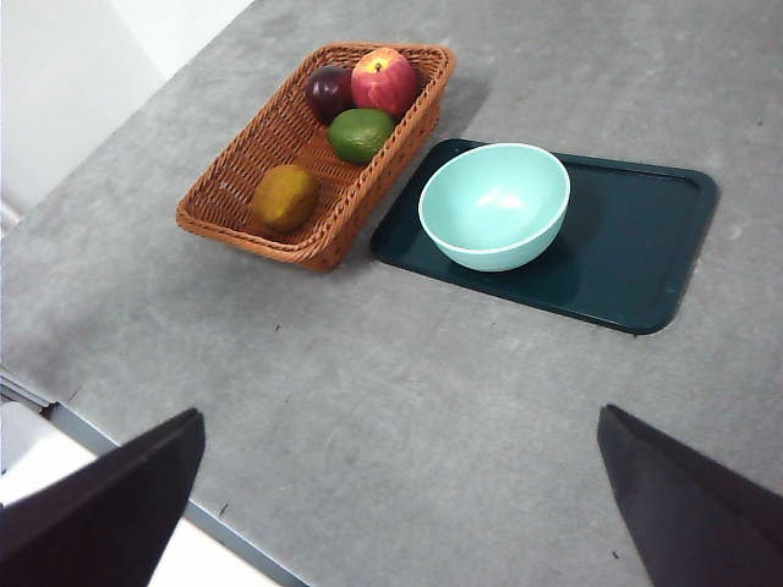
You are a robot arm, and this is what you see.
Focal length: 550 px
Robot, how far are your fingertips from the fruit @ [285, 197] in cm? Approx. 44.0 cm
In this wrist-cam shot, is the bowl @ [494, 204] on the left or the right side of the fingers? Right
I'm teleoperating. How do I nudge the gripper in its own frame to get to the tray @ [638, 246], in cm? 18.6 cm right, 5.2 cm down, 31.6 cm forward
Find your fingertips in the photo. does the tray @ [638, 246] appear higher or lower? Higher
